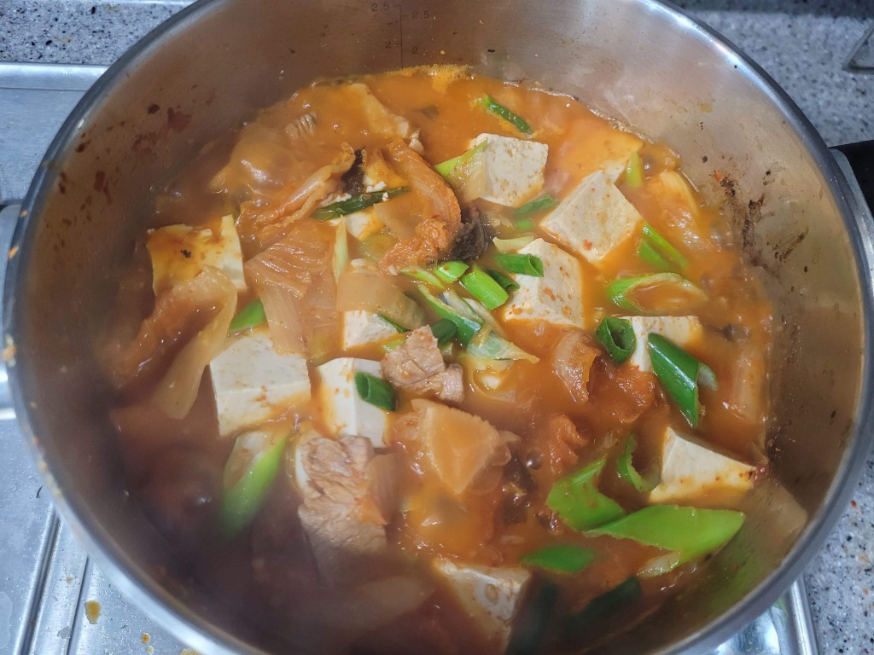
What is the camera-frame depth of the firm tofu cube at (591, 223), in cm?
22.3
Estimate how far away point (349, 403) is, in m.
0.19
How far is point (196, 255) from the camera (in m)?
0.20
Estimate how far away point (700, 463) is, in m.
0.19
